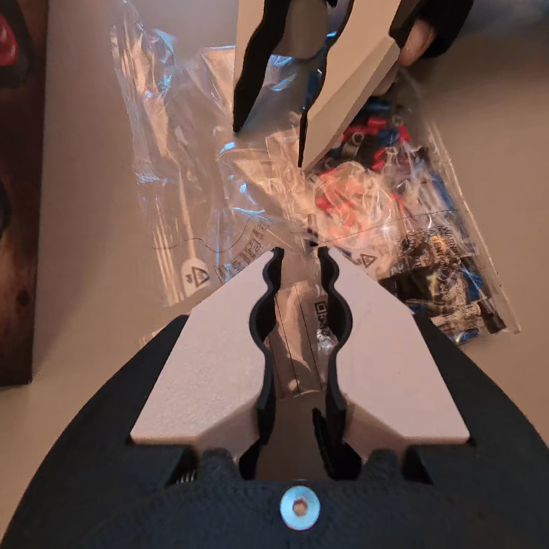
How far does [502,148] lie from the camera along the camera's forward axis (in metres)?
0.185

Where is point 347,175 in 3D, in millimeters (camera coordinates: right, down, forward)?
(41, -55, 176)

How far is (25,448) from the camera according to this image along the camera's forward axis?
0.480 ft

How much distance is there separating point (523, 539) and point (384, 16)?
15.7cm

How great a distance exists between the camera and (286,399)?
15.0cm

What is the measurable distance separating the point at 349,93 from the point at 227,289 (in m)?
0.099

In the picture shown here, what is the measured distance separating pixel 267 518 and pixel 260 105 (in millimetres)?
195

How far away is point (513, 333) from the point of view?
158mm

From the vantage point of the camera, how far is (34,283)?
16.1 centimetres

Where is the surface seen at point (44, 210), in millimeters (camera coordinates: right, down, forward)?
(-114, -32, 173)

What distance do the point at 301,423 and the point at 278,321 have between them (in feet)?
0.161

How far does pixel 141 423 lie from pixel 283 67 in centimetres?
20.3

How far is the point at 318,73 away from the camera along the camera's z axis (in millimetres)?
194

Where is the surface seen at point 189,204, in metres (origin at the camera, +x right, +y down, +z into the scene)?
(-0.043, -0.037, 0.175)

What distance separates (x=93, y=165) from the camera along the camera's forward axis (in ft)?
0.589

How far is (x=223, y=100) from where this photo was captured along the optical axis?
19.0 centimetres

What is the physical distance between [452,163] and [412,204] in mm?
40

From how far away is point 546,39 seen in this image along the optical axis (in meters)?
0.206
